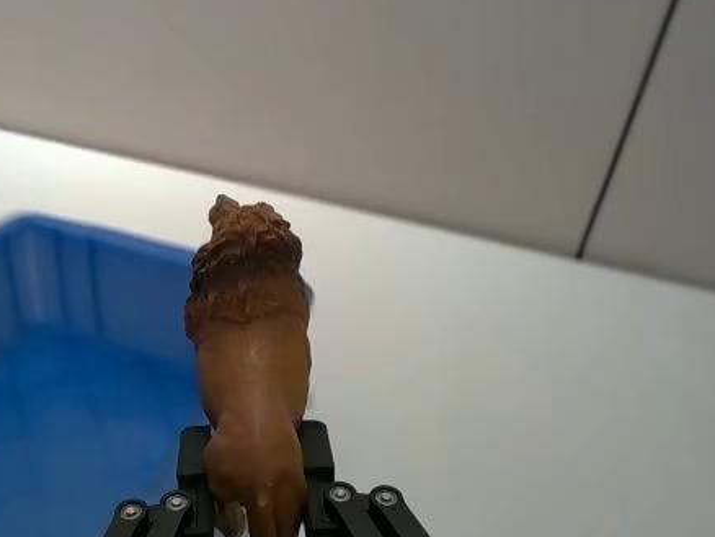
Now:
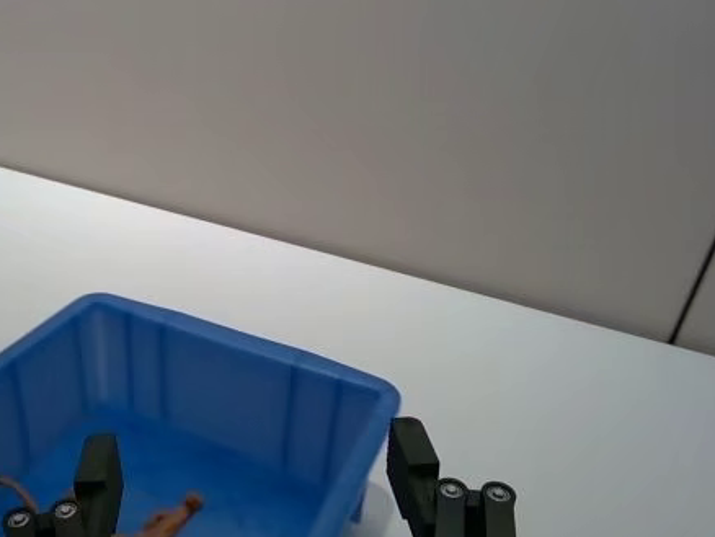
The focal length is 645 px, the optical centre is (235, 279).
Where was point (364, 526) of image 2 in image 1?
hidden
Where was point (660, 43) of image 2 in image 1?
out of view
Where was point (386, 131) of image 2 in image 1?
[308, 65]
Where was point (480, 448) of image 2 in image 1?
[393, 350]
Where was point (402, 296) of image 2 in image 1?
[327, 223]
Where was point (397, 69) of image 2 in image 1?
[316, 3]
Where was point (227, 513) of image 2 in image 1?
[157, 411]
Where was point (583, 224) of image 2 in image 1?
[491, 149]
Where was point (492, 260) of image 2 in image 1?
[410, 188]
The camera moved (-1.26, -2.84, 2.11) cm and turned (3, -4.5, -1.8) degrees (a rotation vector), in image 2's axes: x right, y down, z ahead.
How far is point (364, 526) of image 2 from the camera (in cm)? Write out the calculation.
Match in image 1: hidden, so can't triangulate
Estimated depth ≈ 31.4 cm
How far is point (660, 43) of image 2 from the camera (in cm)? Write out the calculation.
Match in image 1: out of view, so can't triangulate
Estimated depth ≈ 40.0 cm
